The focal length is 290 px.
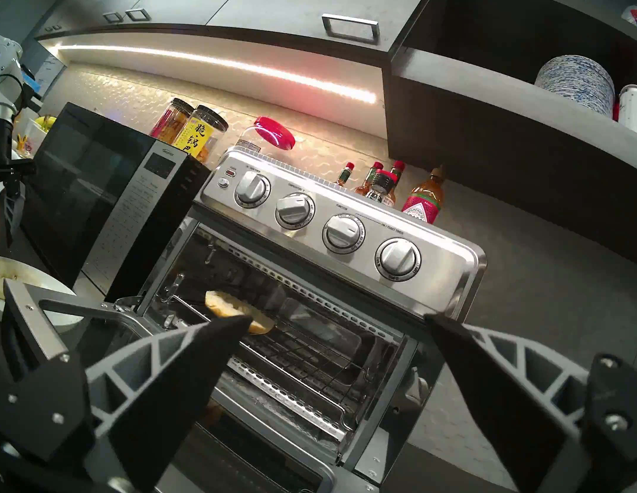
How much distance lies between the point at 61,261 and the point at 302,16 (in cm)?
63.9

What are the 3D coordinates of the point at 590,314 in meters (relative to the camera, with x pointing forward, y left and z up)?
(0.549, -0.632, -0.162)

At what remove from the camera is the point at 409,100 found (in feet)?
1.705

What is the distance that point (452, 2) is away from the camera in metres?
0.582

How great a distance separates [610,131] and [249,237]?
0.591m

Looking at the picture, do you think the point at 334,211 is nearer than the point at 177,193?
Yes

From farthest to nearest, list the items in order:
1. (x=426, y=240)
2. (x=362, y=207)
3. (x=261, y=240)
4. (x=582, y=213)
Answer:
(x=582, y=213) → (x=261, y=240) → (x=362, y=207) → (x=426, y=240)

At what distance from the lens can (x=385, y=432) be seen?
0.935 feet

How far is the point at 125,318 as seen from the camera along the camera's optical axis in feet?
1.191

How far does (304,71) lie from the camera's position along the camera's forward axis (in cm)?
62.6

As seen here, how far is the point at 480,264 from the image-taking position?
11.73 inches

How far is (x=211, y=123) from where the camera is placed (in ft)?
2.396

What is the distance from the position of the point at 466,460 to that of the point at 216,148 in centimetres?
100.9

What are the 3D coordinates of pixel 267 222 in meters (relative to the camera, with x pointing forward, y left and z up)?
(0.367, 0.065, 0.031)

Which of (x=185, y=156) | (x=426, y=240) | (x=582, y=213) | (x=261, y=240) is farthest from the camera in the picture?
(x=582, y=213)

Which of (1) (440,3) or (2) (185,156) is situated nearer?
(2) (185,156)

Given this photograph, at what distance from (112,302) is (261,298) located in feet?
0.771

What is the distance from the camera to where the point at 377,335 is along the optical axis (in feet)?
1.052

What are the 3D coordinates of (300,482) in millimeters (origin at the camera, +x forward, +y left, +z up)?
(293, 23, -266)

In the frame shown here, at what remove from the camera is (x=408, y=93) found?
0.504 metres

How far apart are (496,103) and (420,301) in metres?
0.364

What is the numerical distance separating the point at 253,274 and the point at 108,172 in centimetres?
33.5

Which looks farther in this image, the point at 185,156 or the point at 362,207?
the point at 185,156
